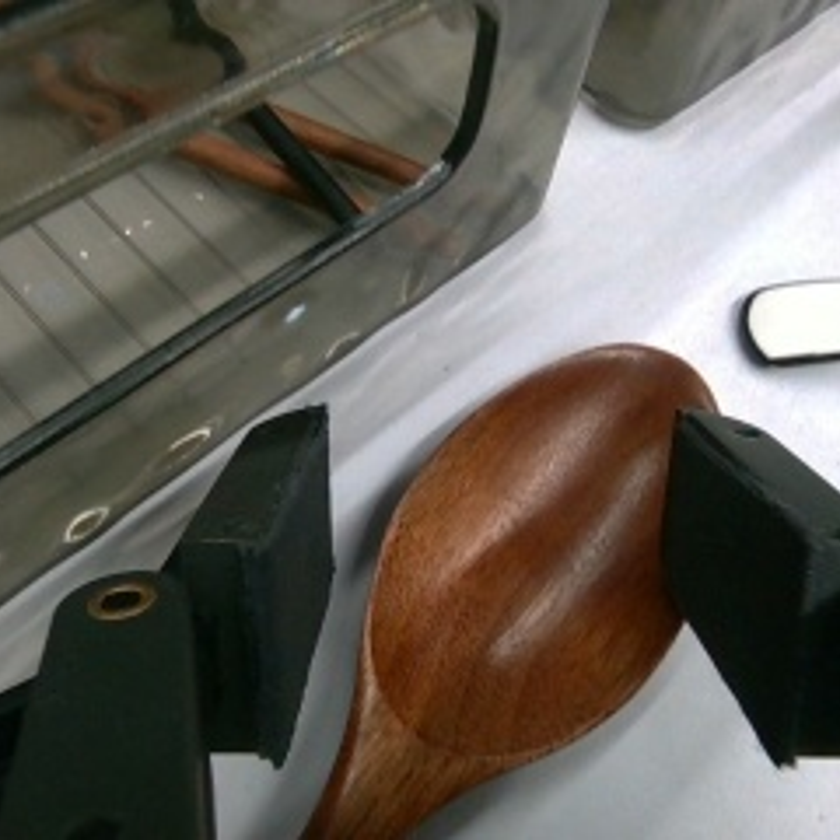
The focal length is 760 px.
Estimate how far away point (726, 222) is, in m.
0.156
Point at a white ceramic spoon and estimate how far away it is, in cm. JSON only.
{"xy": [824, 320], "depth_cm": 13.5}
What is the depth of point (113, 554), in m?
0.113
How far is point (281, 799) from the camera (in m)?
0.098
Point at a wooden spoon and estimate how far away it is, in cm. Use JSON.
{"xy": [523, 621], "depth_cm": 9.0}
